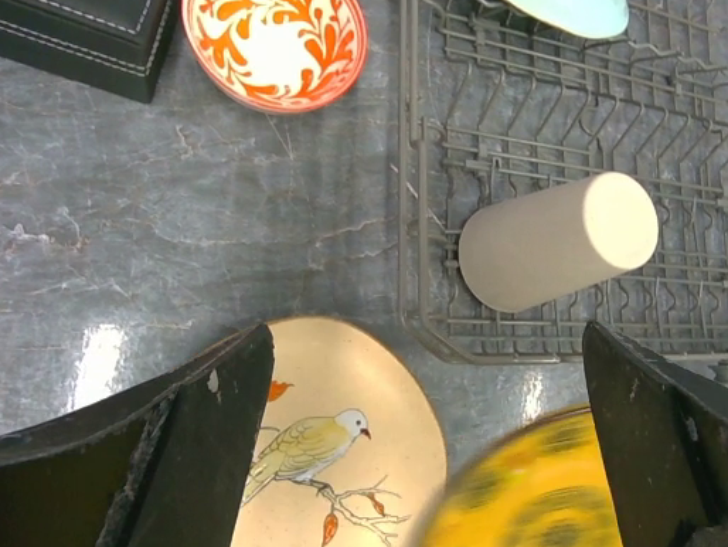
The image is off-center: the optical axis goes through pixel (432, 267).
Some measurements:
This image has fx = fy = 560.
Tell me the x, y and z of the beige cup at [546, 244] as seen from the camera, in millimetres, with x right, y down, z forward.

(71, -14, 348)

